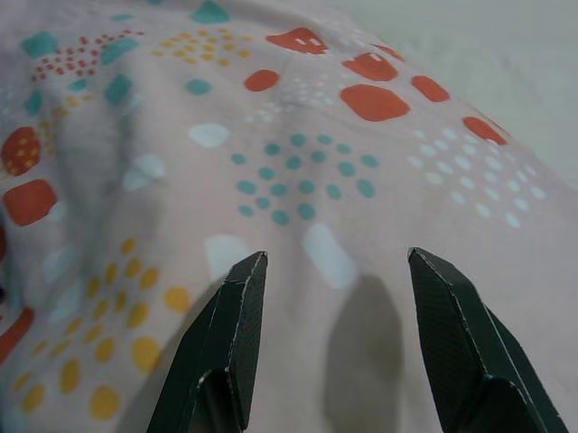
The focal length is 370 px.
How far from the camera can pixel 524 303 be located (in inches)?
4.94

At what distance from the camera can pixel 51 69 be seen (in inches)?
8.34

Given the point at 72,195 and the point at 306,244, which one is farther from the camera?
the point at 72,195

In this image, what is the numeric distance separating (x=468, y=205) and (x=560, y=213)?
0.144 ft

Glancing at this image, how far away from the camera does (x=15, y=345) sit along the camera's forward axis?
131 mm

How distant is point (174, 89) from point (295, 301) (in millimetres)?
120

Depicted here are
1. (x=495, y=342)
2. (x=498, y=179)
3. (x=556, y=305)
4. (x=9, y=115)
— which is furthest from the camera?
(x=9, y=115)

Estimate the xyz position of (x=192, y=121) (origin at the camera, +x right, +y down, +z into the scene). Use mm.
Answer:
(-45, -43, 165)

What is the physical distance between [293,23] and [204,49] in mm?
65

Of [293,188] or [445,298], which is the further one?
[293,188]

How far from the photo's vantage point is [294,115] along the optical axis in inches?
6.63

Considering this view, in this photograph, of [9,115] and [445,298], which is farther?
[9,115]

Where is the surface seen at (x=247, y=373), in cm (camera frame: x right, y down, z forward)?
(-1.0, 3.6, 8.4)

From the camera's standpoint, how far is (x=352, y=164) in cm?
15.1

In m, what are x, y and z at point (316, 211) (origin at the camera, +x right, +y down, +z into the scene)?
(0.009, -0.002, 0.139)

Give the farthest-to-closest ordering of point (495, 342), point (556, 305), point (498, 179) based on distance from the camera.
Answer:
point (498, 179) > point (556, 305) > point (495, 342)

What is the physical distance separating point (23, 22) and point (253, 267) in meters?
0.261

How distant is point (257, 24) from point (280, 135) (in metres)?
0.115

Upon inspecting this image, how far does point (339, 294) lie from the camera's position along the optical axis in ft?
0.401

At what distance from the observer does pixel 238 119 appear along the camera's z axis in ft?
0.560

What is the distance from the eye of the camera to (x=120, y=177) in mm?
148

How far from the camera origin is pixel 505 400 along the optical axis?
0.219 feet

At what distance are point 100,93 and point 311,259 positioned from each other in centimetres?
14.3
